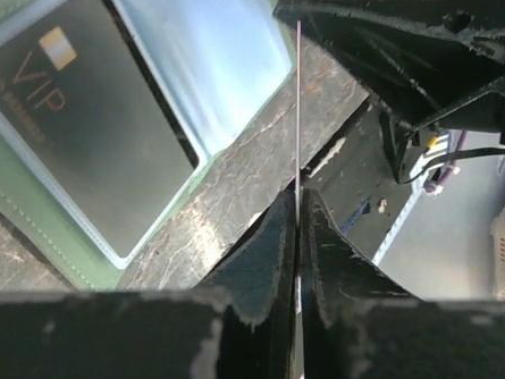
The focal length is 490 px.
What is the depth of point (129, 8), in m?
0.177
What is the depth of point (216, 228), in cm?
23.8
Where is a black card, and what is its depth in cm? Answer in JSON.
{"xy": [65, 79], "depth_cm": 16.5}
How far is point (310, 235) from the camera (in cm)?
10.5
